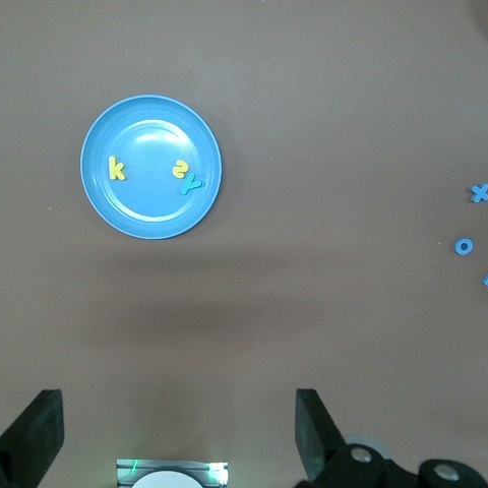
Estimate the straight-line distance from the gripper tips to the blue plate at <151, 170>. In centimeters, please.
About 44.5 centimeters.
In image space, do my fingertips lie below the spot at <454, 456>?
No.
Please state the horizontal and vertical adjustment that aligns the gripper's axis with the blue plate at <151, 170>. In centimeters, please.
Left by 6.7 centimeters; up by 13.9 centimeters.
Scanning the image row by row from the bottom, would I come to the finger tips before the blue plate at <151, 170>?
Yes.
